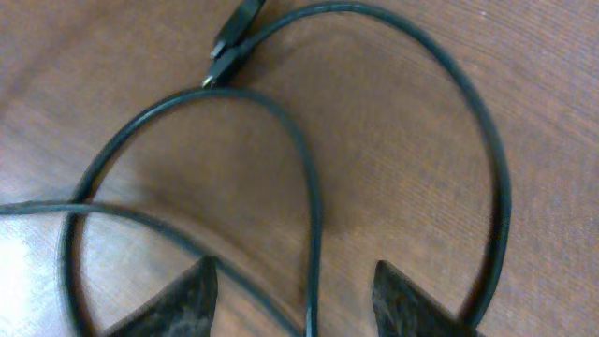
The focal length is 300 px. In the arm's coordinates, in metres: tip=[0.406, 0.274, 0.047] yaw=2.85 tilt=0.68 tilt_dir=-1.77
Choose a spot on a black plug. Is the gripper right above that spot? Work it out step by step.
Black plug: pixel (238, 23)
Going straight down, the gripper lands at: (305, 267)
Offset right in the picture ~ -0.036 m
Offset up in the picture ~ 0.127 m
Picture right, in the arm's axes = (cos(yaw), sin(yaw)) = (cos(2.85), sin(2.85)) = (-0.958, 0.287)
Picture up, in the arm's axes = (-sin(yaw), cos(yaw)) = (-0.287, -0.958)
Move = offset right * picture right + offset up * picture up = -0.036 * (-0.958, 0.287) + 0.127 * (-0.287, -0.958) = (-0.002, -0.132) m
Target = tip + move = (0.406, 0.274) + (-0.002, -0.132) = (0.404, 0.142) m
Distance to move = sqrt((-0.002)**2 + (-0.132)**2) = 0.132 m
Lined up (within 0.02 m)? 0.132 >= 0.02, so no
